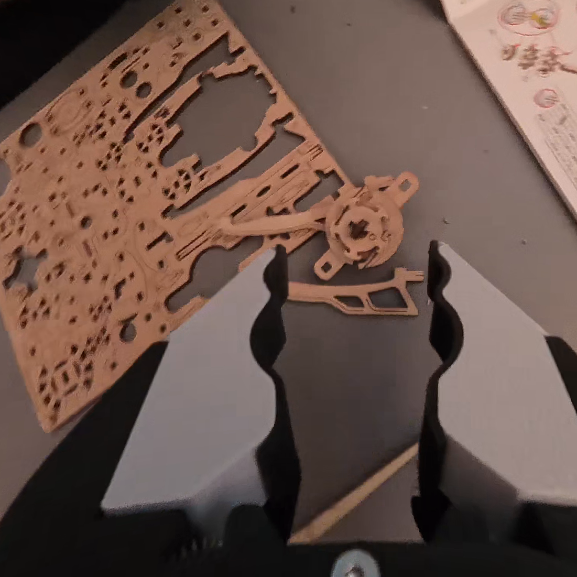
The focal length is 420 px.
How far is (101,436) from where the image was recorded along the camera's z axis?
0.08m

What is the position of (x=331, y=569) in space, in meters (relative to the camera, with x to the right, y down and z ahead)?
(0.006, 0.034, 0.051)

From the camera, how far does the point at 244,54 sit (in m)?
0.22

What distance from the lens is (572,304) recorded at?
0.460ft

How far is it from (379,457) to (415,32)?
0.618 ft

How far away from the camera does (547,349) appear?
0.266 feet

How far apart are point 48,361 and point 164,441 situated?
0.18m

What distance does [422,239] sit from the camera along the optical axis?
6.61 inches

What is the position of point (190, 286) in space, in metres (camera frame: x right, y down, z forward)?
(-0.043, -0.001, 0.208)

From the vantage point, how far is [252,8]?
228mm

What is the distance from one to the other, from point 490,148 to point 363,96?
64mm

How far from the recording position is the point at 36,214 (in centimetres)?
25.4

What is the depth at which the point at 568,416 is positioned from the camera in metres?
0.07

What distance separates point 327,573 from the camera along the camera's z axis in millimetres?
51

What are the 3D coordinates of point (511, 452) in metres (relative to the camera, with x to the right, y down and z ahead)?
(0.036, 0.027, 0.063)
